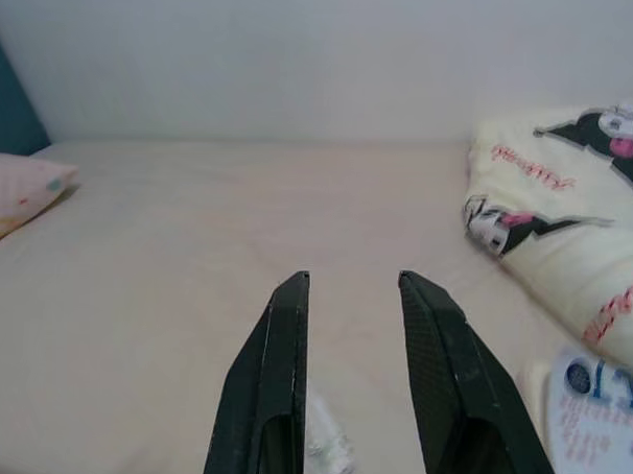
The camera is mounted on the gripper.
- Depth comparison between the pink pillow at (16, 191) and the wrapper at (328, 447): which is farther?
1: the wrapper
2: the pink pillow
- 2
- Depth comparison between pixel (309, 213) and pixel (475, 234): which is farther?
1: pixel (475, 234)
2: pixel (309, 213)
- 2
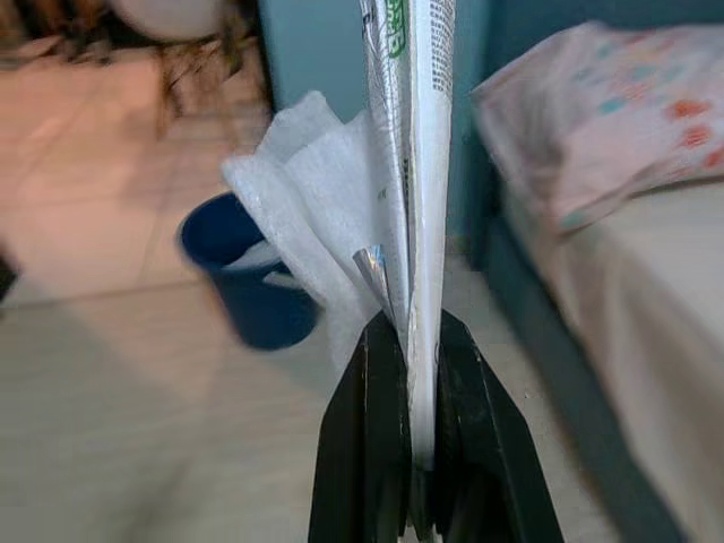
- Depth comparison between the flat white wrapper at (421, 170) and the crumpled white tissue at (312, 215): which is farther?
1: the crumpled white tissue
2: the flat white wrapper
- 1
- Depth comparison between pixel (632, 129) and pixel (373, 79): which is farther?
1: pixel (373, 79)
2: pixel (632, 129)
- 2
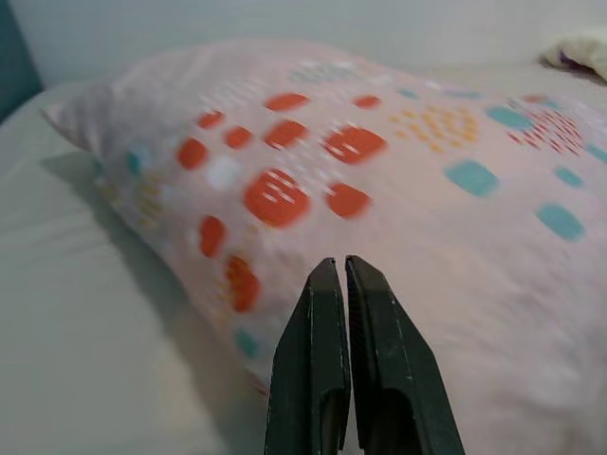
- Depth comparison between the pillow at (313, 161) and pixel (102, 115): which is farther?
1: the pillow at (313, 161)
2: pixel (102, 115)
- 2
- Depth comparison between pixel (97, 227) and pixel (352, 68): which is farther?
1: pixel (352, 68)
2: pixel (97, 227)
- 2
